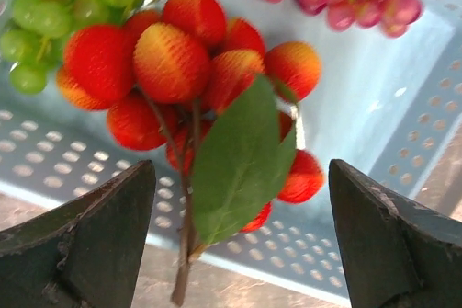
A grasp on the strawberry located at (171,61) requires a jaw opening of about 1.4 inches.
